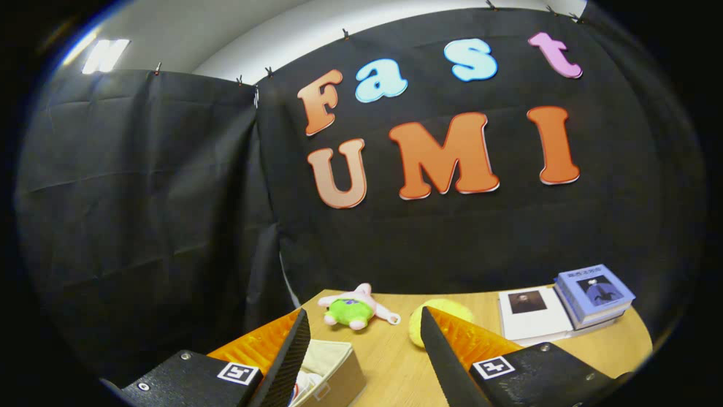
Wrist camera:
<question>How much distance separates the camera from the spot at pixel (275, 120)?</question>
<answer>Estimated at 128.7 cm.</answer>
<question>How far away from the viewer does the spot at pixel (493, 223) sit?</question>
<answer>About 74.4 cm.</answer>
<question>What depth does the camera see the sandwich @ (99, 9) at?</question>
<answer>This image doesn't seem to have a sandwich in it.</answer>
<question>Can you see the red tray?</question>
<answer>no</answer>
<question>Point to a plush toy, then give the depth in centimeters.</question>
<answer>(353, 309), 62.0 cm</answer>
